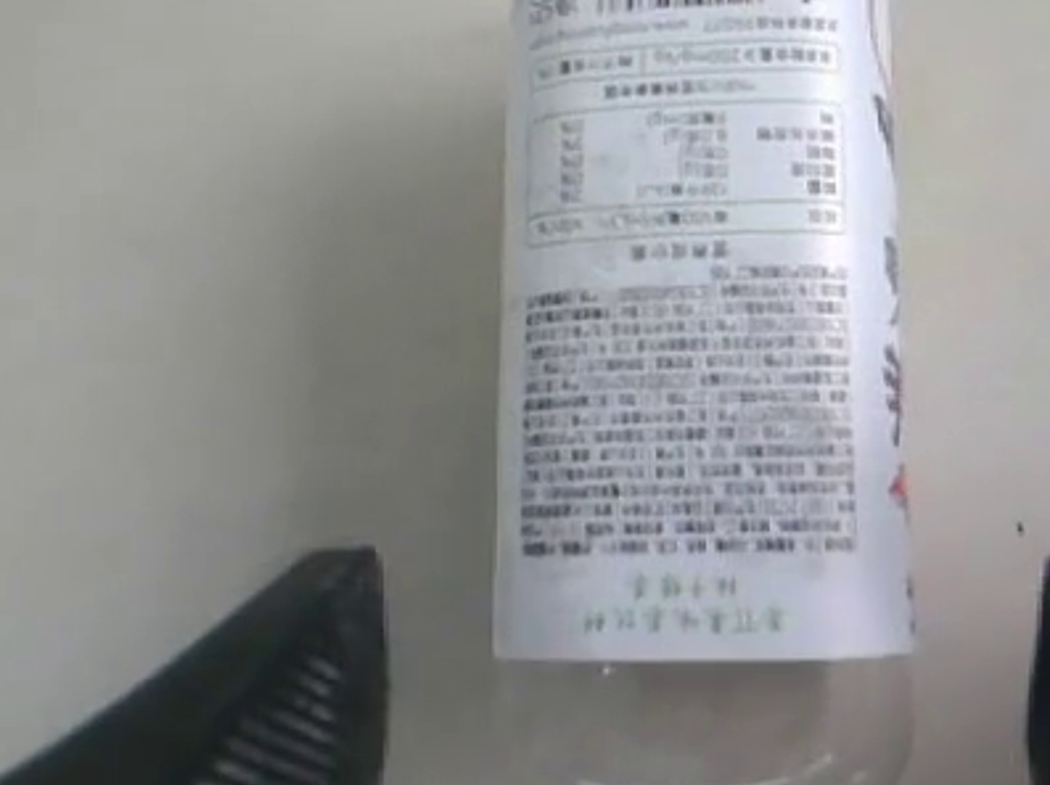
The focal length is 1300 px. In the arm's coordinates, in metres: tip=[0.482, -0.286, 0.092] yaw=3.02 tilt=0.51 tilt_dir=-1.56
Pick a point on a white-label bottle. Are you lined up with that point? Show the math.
White-label bottle: pixel (704, 593)
Spot straight below the gripper: (751, 601)
Error right in the picture ≈ -0.006 m
Error up in the picture ≈ 0.001 m
Picture right, in the arm's axes = (cos(yaw), sin(yaw)) = (cos(3.02), sin(3.02)) = (-0.993, 0.121)
Picture up, in the arm's axes = (-sin(yaw), cos(yaw)) = (-0.121, -0.993)
Move = error right × picture right + error up × picture up = -0.006 × (-0.993, 0.121) + 0.001 × (-0.121, -0.993) = (0.006, -0.002) m
Goal = tip + move = (0.482, -0.286) + (0.006, -0.002) = (0.488, -0.288) m
Distance to move = √(0.006² + (-0.002)²) = 0.006 m
Lined up (within 0.02 m)? 0.006 < 0.02, so yes
